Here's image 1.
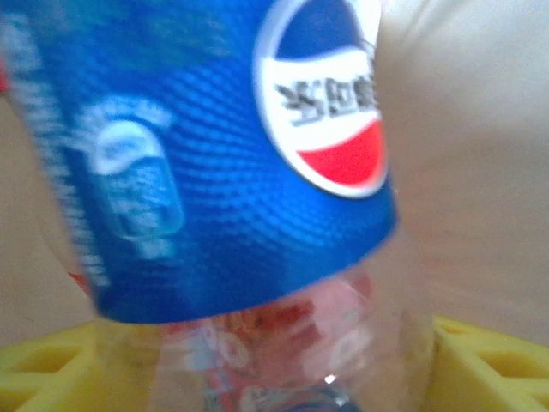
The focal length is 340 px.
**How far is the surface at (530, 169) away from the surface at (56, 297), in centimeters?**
Roughly 42.8cm in a straight line.

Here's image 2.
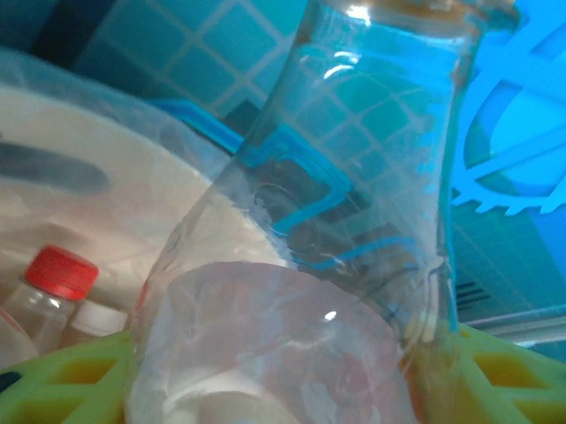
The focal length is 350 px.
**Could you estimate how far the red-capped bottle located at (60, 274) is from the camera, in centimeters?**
Depth: 16.3cm.

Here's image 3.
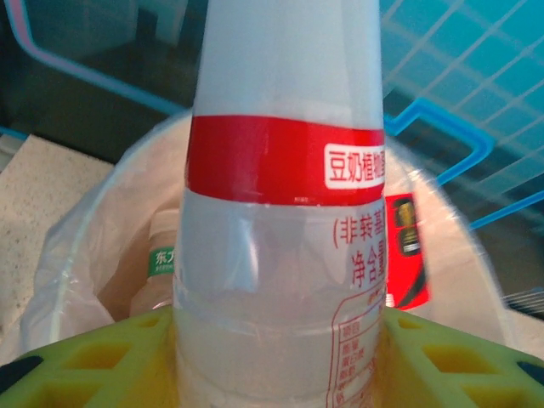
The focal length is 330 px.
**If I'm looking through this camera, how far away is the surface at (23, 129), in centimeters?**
It's about 43.6cm away.

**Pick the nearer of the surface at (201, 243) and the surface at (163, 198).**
Closer: the surface at (201, 243)

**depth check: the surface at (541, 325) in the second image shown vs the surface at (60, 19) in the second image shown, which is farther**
I'd go with the surface at (541, 325) in the second image shown.

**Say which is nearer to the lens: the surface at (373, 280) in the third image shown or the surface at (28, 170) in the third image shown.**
The surface at (373, 280) in the third image shown, it seems.

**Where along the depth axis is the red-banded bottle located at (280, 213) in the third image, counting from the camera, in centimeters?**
Depth: 5.6cm.

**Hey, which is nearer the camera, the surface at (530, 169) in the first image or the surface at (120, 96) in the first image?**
I'd say the surface at (120, 96) in the first image.

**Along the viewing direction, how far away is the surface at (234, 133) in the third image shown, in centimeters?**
5.6cm.

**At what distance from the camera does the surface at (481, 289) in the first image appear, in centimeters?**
I'd estimate 30.5cm.

